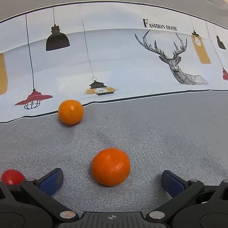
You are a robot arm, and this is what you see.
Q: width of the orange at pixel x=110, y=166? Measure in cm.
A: 3.5 centimeters
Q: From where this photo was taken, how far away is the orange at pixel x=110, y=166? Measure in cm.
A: 12.8 centimeters
